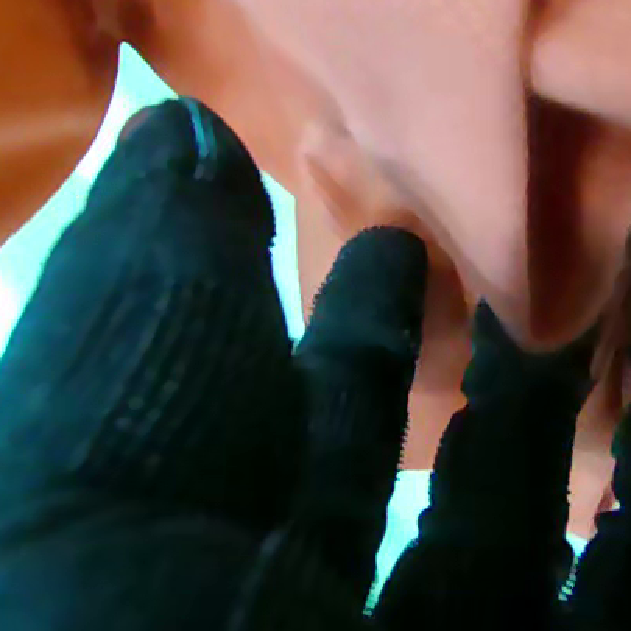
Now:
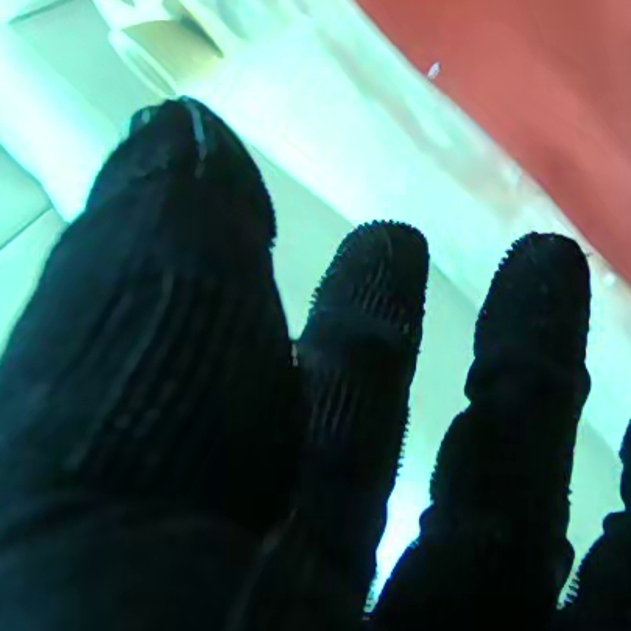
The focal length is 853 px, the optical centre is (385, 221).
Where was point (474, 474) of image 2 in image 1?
on the gripper
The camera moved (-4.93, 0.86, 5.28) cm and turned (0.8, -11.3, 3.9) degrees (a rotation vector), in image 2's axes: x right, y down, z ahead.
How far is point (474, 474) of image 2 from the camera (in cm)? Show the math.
Match in image 1: it moves with the camera, so can't triangulate
Estimated depth ≈ 12.6 cm
